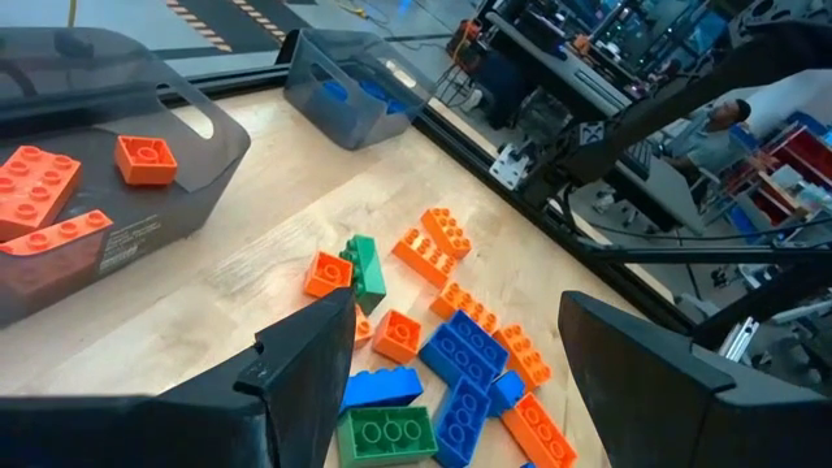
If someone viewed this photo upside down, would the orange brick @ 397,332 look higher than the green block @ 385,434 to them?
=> no
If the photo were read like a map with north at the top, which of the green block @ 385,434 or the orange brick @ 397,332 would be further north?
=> the orange brick
